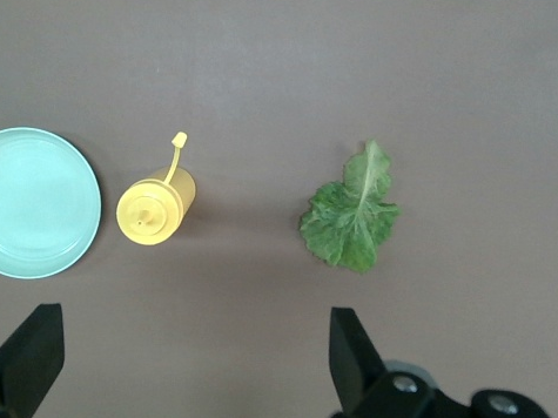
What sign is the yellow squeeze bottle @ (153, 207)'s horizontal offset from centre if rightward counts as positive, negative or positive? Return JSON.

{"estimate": "negative"}

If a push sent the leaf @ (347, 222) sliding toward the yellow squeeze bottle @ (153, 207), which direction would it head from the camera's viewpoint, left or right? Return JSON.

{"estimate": "left"}

